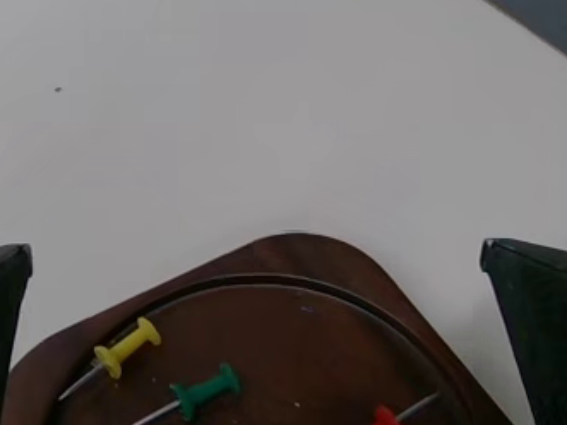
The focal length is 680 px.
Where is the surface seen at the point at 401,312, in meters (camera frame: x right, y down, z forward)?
(0.027, 0.023, 0.161)

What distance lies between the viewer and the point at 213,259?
16.9 cm

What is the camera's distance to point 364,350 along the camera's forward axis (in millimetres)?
155

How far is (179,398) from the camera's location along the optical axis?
0.482 feet

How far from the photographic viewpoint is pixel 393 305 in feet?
0.531

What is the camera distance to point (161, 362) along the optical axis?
0.501ft

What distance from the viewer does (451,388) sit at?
0.149 meters

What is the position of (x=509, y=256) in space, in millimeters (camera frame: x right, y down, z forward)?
(32, 6, 102)

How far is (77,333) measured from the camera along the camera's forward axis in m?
0.156

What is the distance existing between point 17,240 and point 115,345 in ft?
0.162

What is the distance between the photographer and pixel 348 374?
0.151 m

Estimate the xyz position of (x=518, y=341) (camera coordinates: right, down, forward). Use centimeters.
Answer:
(3.3, 1.8, 10.2)

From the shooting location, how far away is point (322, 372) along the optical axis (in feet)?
0.498
